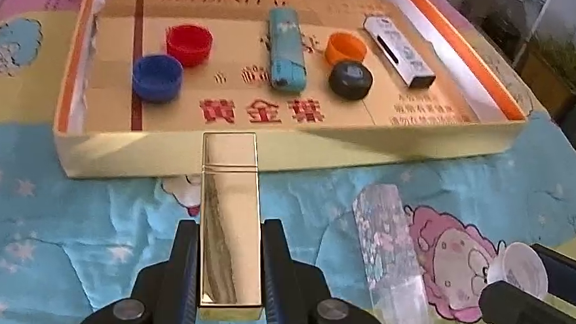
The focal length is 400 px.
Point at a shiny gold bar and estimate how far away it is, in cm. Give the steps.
Position in the image: (230, 214)
Endpoints: (200, 221), (261, 220)
Size in pixels = sqrt((261 - 200)^2 + (221 - 220)^2) = 61 px
Physical size ≈ 1.8 cm
Distance from the camera = focal length * physical size / size in pixels = 400 * 1.8 / 61 = 11.8 cm
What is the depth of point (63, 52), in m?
0.262
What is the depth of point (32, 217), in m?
0.174
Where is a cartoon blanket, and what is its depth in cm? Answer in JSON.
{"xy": [27, 248], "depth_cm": 16.3}
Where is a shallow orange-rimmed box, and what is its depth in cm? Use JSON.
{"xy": [459, 142], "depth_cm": 22.6}
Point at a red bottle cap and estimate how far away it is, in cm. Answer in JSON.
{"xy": [189, 44], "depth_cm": 26.8}
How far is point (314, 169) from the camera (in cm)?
21.8
